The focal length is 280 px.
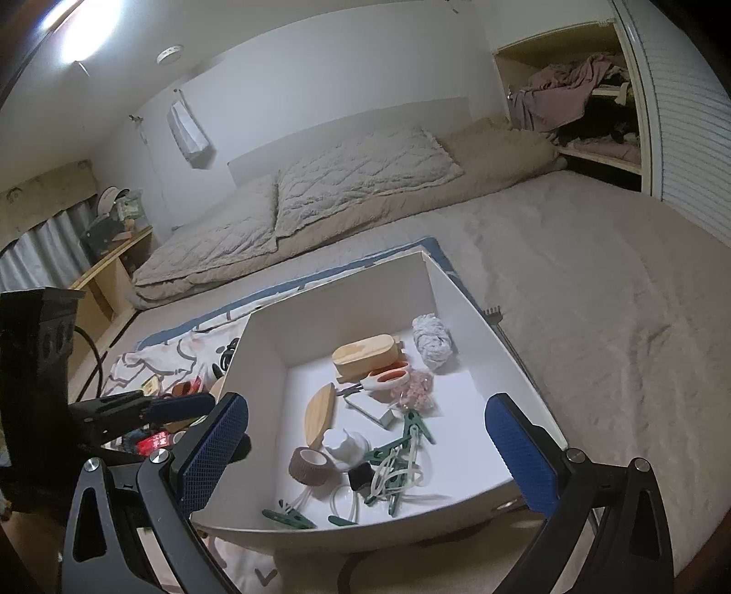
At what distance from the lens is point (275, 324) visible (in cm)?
39.7

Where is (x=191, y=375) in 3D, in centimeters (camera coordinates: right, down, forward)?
(-36.6, 12.3, 49.5)

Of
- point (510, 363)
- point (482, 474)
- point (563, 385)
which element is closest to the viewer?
point (510, 363)

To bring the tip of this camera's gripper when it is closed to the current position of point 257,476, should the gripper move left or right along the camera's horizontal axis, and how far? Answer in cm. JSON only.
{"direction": "left", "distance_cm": 11.9}

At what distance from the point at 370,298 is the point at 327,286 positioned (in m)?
0.06

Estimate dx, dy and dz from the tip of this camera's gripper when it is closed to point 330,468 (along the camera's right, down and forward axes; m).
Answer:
(-0.039, 0.114, 0.121)

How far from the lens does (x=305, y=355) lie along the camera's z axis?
16.96 inches

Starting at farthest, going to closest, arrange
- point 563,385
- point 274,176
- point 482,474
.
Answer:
point 274,176
point 563,385
point 482,474

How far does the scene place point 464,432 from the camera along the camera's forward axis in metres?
0.26

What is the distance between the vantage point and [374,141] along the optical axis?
936 mm

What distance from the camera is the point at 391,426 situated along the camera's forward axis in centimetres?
29.7

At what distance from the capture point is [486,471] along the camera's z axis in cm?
21.9

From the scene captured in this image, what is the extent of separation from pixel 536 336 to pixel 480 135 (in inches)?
40.68

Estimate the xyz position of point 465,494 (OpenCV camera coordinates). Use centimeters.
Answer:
(8.8, 16.2, 20.9)

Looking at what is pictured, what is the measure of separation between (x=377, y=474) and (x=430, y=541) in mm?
80

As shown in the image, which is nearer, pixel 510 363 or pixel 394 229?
pixel 510 363

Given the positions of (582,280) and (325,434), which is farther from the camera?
(582,280)

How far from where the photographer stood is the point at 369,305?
397 millimetres

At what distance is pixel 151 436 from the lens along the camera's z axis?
1.007ft

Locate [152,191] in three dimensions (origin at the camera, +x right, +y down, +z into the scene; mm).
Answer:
(-1100, -636, 1026)

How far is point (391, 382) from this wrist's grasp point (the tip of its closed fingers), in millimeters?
188

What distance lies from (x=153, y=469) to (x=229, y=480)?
0.646 feet

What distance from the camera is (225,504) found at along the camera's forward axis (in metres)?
0.18

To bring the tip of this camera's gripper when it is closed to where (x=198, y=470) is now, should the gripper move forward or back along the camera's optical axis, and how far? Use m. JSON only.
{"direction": "back", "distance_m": 0.065}

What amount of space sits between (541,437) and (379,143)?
1.09 metres

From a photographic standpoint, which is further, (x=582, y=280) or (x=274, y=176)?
(x=274, y=176)

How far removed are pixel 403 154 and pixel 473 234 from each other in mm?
467
